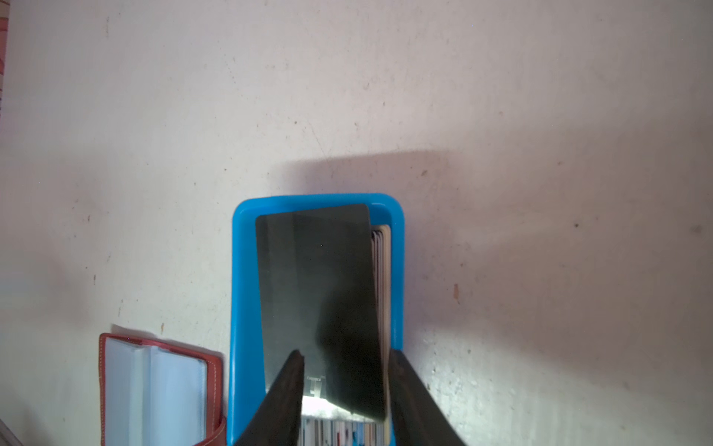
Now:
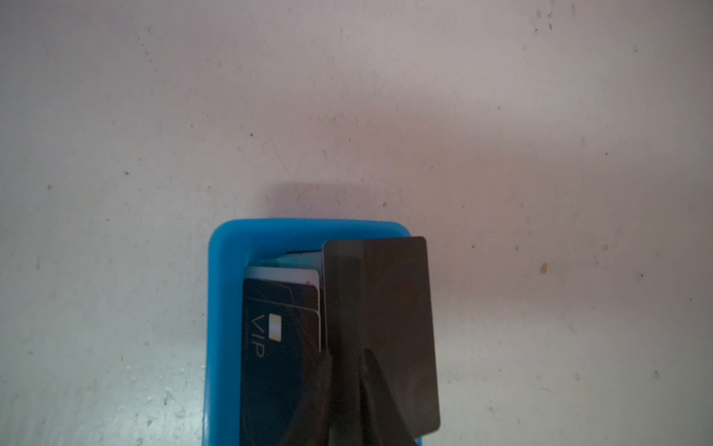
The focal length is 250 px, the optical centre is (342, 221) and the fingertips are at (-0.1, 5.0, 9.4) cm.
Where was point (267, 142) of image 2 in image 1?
[307, 126]
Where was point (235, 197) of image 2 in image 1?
[284, 180]
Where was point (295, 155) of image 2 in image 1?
[329, 134]
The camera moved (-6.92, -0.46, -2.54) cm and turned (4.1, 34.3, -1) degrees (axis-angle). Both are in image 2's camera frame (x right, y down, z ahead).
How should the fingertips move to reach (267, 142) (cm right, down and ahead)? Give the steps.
Same point in image 1: (307, 126)
Lens distortion: small
Without the rotation = (307, 126) rotated by (-4.1, -34.3, 1) degrees = (122, 117)
Shift in x = 122 - 267 = -145 px
Pixels from centre = 122 - 342 = -220 px
Depth = (focal length × move right - pixels from centre × move ahead) / shift = (250 × (-6.92) - (-220) × (-2.54)) / (-145) = (-1730 - 558.8) / (-145) = -2288.8 / (-145) = 15.8 cm
Right of the camera ≈ -4.7 cm
Down from the camera ≈ -4.7 cm
From the fingertips = (right, down, depth) - fingertips = (-4.7, -4.7, 15.8) - (-0.1, 5.0, 9.4) = (-4.6, -9.7, 6.4) cm
If I closed now, would that point be between the fingertips? no
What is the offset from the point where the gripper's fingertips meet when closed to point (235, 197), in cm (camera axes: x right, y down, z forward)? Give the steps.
Same point in image 1: (284, 180)
Lens distortion: small
Without the rotation = (284, 180) rotated by (-4.1, -34.3, 1) degrees = (74, 182)
Shift in x = 74 - 235 = -161 px
Pixels from centre = 74 - 342 = -268 px
Depth = (focal length × move right - pixels from centre × move ahead) / shift = (250 × (-6.92) - (-268) × (-2.54)) / (-161) = (-1730 - 680.72) / (-161) = -2410.72 / (-161) = 15.0 cm
Right of the camera = (x - centre x) × depth / focal length = (235 - 342) × 15.0 / 250 = -6.4 cm
Down from the camera = (y - centre y) × depth / focal length = (197 - 221) × 15.0 / 250 = -1.4 cm
From the fingertips = (right, down, depth) - fingertips = (-6.4, -1.4, 15.0) - (-0.1, 5.0, 9.4) = (-6.3, -6.4, 5.6) cm
If I closed now, would that point be between the fingertips? no
